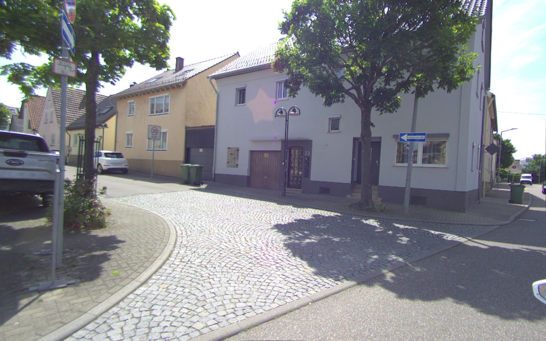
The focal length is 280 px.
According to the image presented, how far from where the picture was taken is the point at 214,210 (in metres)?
8.35

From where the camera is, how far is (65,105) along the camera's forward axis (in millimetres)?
34998

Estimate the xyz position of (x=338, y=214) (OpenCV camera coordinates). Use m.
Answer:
(1.92, 1.22, 8.51)

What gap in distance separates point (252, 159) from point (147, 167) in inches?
418

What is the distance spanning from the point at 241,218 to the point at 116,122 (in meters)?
23.0

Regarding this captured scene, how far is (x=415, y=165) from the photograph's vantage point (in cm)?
1120

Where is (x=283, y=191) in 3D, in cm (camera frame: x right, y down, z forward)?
(34, 80, 1222)

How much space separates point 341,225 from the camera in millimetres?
7202

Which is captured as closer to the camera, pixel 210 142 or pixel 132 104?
pixel 210 142

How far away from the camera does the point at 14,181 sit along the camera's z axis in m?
6.02

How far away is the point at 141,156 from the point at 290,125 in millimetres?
14258

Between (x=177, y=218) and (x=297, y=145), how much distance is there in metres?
8.61

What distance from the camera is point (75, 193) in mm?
5451

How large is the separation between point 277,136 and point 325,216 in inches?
304

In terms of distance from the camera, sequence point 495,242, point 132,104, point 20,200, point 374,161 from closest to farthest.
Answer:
1. point 495,242
2. point 20,200
3. point 374,161
4. point 132,104

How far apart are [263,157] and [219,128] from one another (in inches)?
152

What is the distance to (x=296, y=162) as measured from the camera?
1452cm

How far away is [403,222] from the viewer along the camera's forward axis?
783 centimetres

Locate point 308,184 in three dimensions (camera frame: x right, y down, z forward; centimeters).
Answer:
(165, 56, 1390)

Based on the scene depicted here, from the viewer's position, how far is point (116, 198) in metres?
9.80

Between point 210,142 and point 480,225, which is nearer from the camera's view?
point 480,225

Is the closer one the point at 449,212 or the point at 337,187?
the point at 449,212

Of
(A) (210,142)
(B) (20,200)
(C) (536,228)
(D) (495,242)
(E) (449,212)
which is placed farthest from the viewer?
(A) (210,142)
